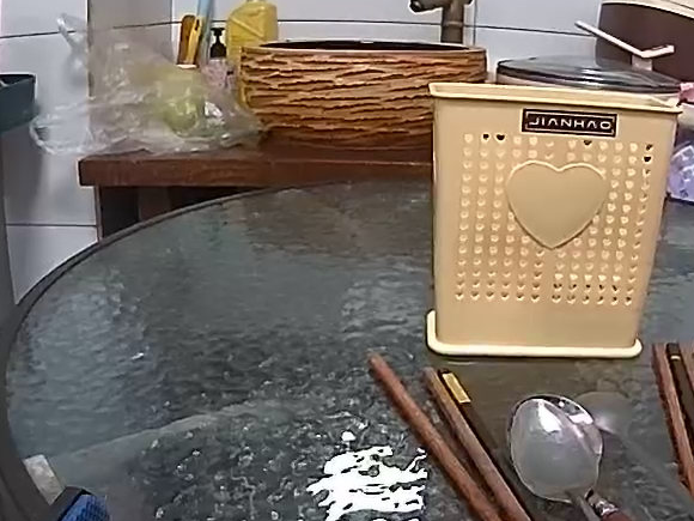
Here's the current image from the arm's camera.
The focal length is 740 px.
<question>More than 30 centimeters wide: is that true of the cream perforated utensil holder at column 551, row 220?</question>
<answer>No</answer>
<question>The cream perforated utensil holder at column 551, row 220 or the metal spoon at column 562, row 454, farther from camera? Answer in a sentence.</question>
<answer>Between the cream perforated utensil holder at column 551, row 220 and the metal spoon at column 562, row 454, the object deeper in the scene is the cream perforated utensil holder.</answer>
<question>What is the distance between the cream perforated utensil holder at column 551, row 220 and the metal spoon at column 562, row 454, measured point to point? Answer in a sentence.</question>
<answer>The vector from the cream perforated utensil holder at column 551, row 220 to the metal spoon at column 562, row 454 has a length of 15.0 centimeters.</answer>
